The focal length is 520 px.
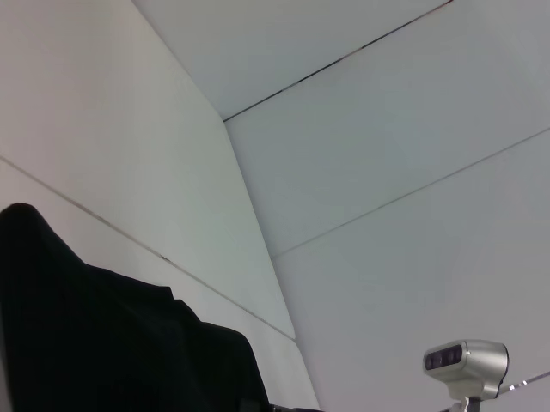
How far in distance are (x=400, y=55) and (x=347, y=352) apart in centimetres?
63.6

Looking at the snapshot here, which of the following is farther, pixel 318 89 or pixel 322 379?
pixel 318 89

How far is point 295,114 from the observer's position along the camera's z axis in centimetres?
119.5

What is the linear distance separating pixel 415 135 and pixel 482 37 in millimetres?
246

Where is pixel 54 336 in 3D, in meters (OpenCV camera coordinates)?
(-0.144, 0.085, 0.355)

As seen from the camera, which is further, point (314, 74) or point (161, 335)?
point (314, 74)

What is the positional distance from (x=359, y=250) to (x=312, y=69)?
0.453m

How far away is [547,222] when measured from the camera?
900 millimetres

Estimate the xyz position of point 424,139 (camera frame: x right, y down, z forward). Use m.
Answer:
(0.308, -0.138, 1.039)

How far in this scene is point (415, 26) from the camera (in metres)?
1.146

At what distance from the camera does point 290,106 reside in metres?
1.209

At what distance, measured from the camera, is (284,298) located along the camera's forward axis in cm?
103.7

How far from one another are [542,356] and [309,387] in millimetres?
378

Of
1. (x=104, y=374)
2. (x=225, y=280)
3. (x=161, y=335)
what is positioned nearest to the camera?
(x=104, y=374)

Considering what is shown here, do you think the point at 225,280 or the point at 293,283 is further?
the point at 293,283

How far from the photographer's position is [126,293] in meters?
0.469

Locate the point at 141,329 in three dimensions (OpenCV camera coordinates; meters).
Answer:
(-0.109, 0.102, 0.448)

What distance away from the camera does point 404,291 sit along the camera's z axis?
0.946 metres

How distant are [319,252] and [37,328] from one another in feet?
2.442

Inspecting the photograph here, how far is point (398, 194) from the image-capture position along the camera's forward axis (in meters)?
1.020

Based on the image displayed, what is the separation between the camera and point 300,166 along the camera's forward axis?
1138 mm

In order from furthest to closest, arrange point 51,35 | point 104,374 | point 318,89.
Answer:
point 318,89, point 51,35, point 104,374

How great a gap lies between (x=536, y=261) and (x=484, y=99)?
331mm
